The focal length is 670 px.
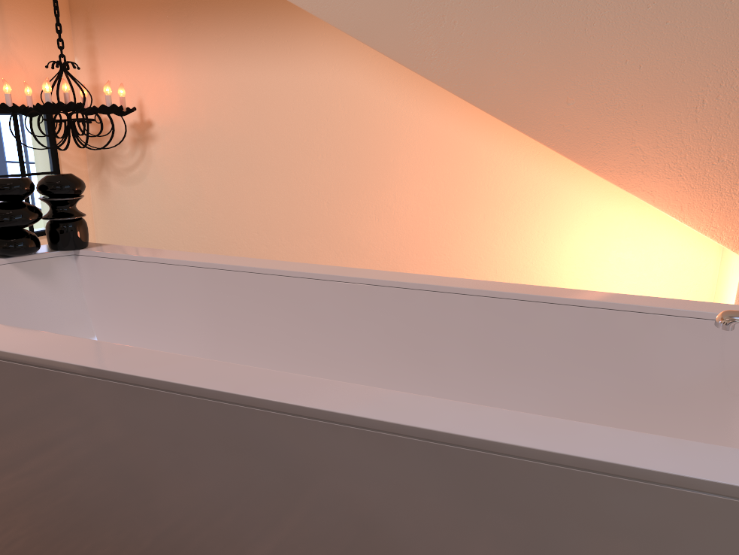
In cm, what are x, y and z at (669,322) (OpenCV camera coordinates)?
(60, 9, 132)

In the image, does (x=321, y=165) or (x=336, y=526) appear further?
(x=321, y=165)

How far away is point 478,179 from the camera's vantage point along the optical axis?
2936 mm

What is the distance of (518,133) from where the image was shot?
283 cm

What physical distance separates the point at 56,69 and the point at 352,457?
339 centimetres

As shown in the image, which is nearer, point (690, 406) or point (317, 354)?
point (690, 406)

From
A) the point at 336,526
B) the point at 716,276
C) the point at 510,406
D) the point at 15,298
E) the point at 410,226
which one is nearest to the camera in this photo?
the point at 336,526

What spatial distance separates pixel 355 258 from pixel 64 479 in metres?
2.27

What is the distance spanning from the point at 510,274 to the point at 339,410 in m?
2.26

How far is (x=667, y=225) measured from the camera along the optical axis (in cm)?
268

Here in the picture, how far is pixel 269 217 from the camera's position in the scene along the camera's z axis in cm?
339

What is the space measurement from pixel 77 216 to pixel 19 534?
3.00 ft

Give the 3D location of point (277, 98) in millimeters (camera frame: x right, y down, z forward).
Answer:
(-439, -857, 3222)

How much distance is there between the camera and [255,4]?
3.17 meters

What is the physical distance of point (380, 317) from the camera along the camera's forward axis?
61.1 inches

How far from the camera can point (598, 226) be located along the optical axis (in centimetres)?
279

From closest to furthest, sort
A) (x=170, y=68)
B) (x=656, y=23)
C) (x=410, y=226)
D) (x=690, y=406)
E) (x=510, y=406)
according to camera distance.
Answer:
(x=690, y=406) < (x=510, y=406) < (x=656, y=23) < (x=410, y=226) < (x=170, y=68)

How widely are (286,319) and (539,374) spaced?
0.62m

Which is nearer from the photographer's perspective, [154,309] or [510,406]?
[510,406]

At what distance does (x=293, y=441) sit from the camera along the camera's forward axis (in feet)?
2.84

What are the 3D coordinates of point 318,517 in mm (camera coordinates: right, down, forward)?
(-69, 324, 889)

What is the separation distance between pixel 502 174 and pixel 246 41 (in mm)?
1389

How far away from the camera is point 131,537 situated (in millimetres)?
1054
